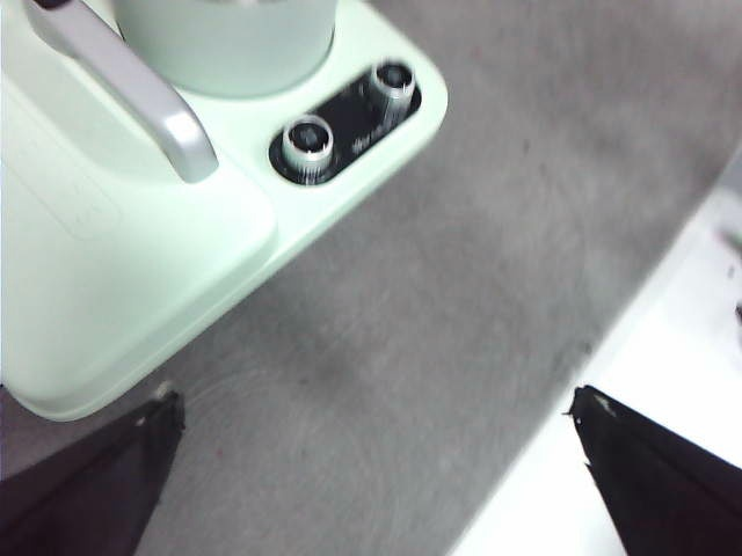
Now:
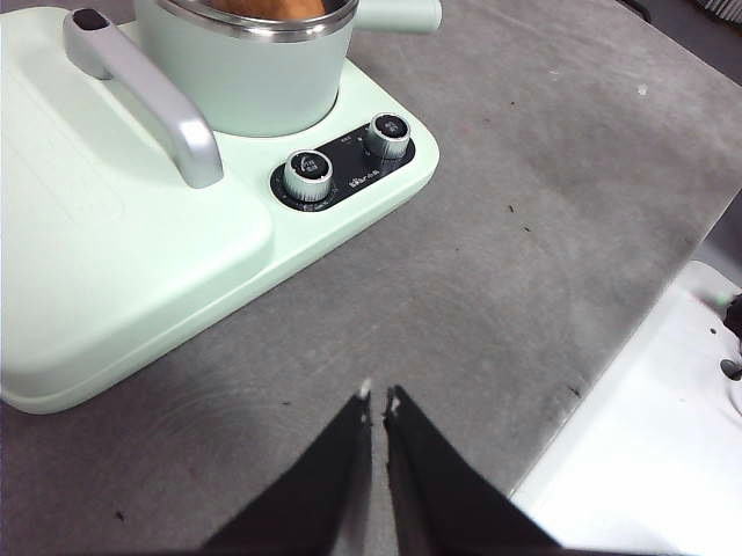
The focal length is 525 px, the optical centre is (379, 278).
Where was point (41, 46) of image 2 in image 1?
[1, 19]
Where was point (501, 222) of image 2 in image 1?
[515, 164]
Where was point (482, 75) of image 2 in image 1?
out of view
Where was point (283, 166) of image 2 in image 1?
[281, 135]
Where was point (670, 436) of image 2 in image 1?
[677, 385]
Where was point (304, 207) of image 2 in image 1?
[306, 180]
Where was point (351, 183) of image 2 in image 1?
[355, 145]
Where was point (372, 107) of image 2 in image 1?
[373, 48]
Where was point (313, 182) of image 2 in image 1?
[314, 156]
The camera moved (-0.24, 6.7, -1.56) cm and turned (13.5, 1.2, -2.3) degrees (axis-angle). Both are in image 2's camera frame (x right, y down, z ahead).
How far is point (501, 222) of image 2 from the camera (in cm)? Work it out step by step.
In image 1: (515, 164)
Lens distortion: small
Corrected for the turn = (515, 164) rotated by (-13.5, -1.2, 2.3) degrees = (502, 295)
Parallax in y = 295 − 222 = 73 px
Pixels from centre = 295 − 278 = 17 px
Depth = (focal length × move down − pixels from centre × move ahead) / parallax = (525 × 6.7 − 17 × (-1.56)) / 73 = (3517.5 − (-26.52)) / 73 = 3544.02 / 73 = 48.5 cm
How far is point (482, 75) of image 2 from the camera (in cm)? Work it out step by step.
In image 1: out of view, so can't triangulate
Estimated depth ≈ 61.4 cm
